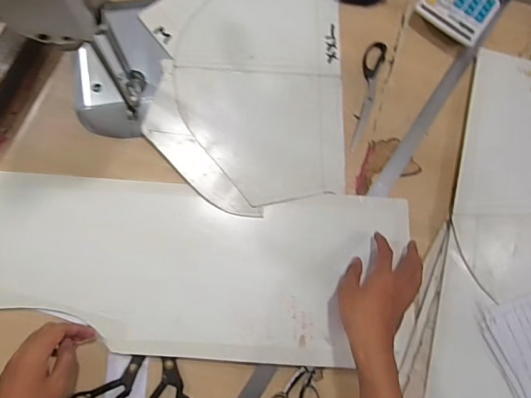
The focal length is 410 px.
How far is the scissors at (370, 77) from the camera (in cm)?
70.0
